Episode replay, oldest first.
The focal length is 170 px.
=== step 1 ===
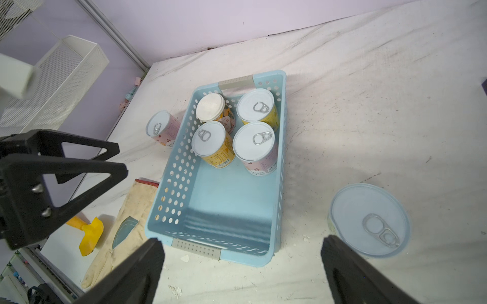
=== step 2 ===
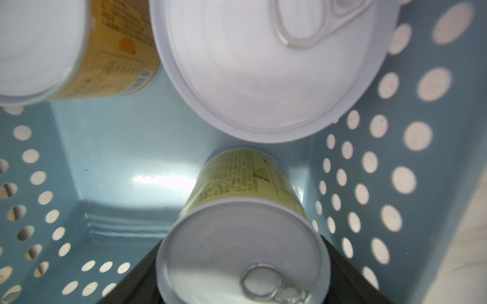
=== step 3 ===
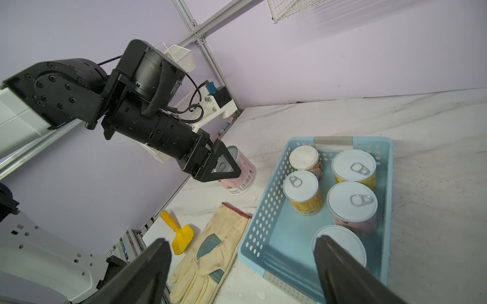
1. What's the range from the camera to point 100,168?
59.6 centimetres
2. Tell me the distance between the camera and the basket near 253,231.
34.4 centimetres
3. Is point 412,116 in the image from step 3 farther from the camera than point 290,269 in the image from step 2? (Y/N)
Y
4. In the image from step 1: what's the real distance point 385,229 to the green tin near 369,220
1.5 centimetres
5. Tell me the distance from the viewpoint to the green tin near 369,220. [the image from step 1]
19.3 centimetres
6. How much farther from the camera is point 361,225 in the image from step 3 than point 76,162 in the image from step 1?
12.9 centimetres
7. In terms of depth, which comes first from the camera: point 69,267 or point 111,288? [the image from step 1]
point 111,288
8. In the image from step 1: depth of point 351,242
19.0 centimetres
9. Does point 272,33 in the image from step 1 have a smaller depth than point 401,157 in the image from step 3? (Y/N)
N
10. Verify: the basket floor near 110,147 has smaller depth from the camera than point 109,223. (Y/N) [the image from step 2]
Y
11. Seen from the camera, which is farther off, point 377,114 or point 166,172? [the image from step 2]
point 166,172
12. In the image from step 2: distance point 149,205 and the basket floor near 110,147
5.4 centimetres
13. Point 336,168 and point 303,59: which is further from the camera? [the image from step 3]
point 303,59
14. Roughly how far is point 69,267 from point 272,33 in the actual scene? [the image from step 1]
78.1 centimetres
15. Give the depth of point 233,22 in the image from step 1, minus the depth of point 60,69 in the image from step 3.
32.6 centimetres
